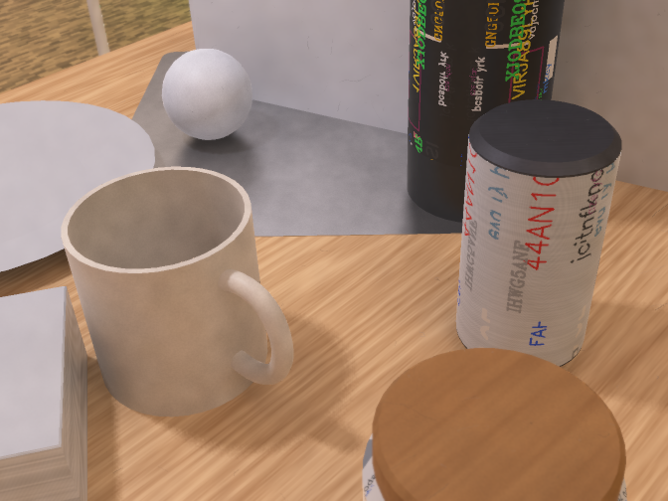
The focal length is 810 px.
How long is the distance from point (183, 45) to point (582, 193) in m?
0.522

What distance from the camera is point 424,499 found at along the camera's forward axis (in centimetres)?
22.6

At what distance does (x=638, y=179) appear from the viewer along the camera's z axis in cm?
53.9

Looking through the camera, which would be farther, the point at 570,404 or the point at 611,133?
the point at 611,133

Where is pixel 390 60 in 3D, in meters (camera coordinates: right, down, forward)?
(0.040, -0.137, 0.582)

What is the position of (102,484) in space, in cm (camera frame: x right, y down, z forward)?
(-10.4, 10.5, 36.2)

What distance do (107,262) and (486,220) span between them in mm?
193

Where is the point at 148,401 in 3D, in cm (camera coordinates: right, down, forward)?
(-8.9, 7.2, 38.8)

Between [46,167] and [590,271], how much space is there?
39.3 cm

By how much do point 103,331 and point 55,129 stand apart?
0.299 meters

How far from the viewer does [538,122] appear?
363mm

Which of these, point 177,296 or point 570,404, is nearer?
point 570,404

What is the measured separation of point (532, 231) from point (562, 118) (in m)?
0.055

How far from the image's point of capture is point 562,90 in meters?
0.531

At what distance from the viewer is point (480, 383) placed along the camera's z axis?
0.260m

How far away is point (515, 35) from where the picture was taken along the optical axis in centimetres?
44.0

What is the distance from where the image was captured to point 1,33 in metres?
2.621

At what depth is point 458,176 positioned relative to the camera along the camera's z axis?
49.5 cm

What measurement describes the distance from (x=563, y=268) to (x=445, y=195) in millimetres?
153

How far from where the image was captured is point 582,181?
0.337 metres
